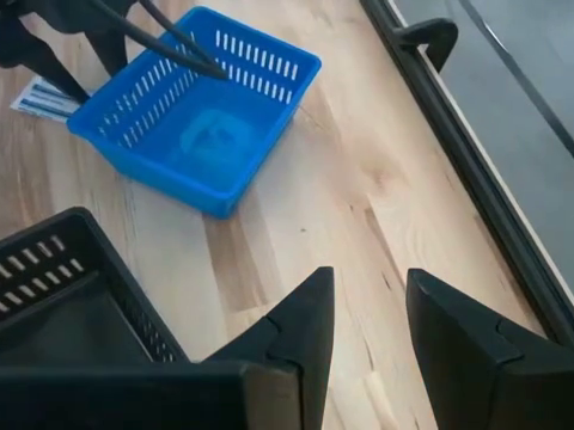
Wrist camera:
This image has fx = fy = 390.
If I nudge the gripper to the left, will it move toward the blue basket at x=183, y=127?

yes

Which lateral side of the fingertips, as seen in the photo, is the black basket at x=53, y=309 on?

left

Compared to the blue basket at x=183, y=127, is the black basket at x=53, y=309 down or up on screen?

down

